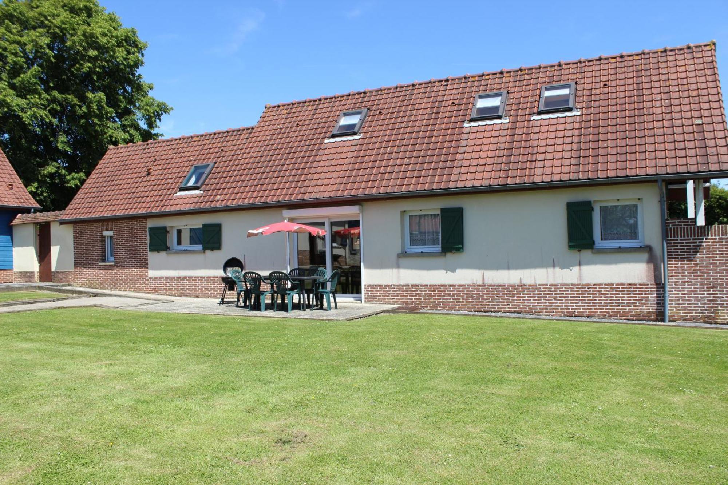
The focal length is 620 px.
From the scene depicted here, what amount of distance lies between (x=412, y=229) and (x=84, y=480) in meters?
11.1

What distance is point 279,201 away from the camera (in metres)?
15.5

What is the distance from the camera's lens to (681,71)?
47.0 ft

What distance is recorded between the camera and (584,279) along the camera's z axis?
12844 millimetres

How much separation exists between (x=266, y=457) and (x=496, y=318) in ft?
27.9

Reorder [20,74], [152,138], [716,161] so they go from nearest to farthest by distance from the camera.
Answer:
[716,161], [20,74], [152,138]

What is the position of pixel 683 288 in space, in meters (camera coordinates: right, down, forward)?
(6.22, 0.89, 12.04)

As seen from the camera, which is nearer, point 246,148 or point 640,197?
point 640,197

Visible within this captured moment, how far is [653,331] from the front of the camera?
10.5 m

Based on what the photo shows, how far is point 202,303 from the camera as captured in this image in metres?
15.6

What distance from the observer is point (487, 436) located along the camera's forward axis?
4934 mm

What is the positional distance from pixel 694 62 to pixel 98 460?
49.1ft

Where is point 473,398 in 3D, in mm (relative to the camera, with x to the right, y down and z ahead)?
(1065, 1519, 6004)

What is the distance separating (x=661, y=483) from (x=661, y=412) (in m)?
1.72

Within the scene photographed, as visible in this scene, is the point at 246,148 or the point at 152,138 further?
the point at 152,138

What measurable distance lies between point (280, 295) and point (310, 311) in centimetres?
237

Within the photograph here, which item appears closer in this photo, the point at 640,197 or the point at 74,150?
the point at 640,197

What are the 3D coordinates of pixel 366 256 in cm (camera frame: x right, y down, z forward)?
(6, 33, 1487)

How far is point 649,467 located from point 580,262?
8986mm

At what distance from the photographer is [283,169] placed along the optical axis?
1666cm

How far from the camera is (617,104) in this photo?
14.1m

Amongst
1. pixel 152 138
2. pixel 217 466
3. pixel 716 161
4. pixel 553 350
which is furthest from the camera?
pixel 152 138

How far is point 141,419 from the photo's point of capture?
5344 mm
